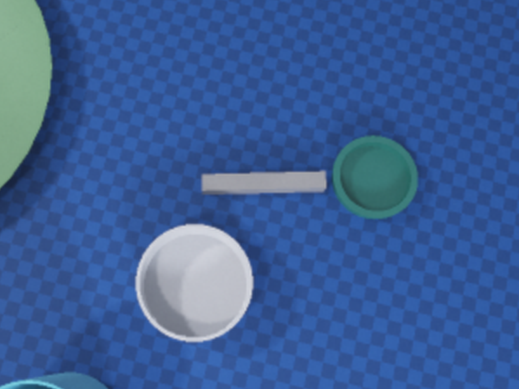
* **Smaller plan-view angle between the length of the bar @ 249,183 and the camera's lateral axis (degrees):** 3
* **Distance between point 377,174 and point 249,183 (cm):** 9.2
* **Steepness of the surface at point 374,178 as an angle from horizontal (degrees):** 0
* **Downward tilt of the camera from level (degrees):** 76
